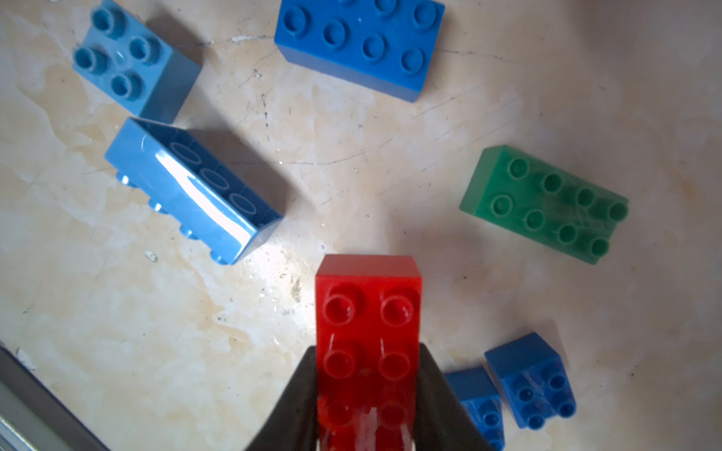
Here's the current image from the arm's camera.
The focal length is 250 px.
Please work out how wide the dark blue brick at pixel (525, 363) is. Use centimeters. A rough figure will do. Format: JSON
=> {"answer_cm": 3}
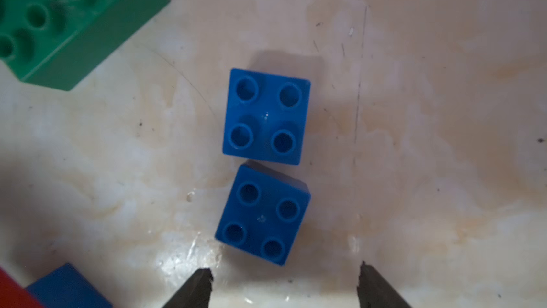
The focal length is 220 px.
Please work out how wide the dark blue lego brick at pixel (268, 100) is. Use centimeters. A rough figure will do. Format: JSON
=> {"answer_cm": 3}
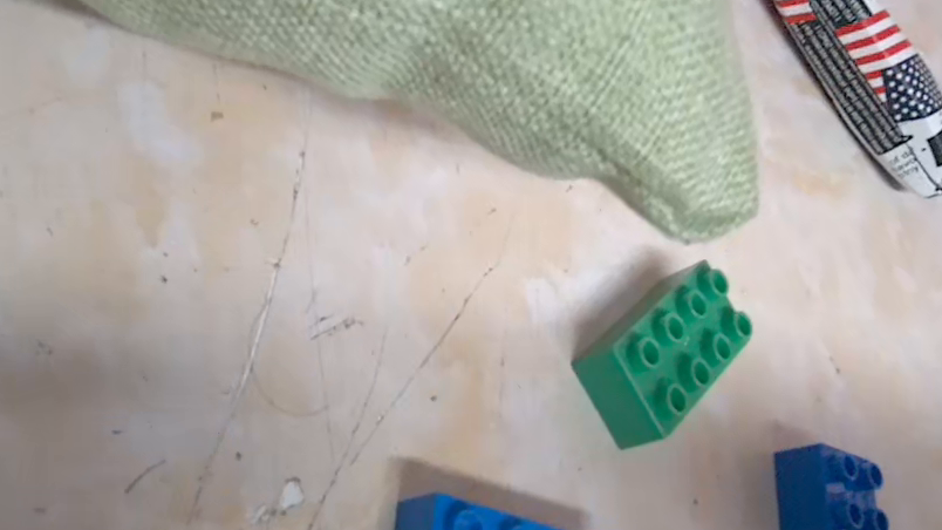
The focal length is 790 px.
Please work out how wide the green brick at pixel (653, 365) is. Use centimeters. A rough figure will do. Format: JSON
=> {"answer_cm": 3}
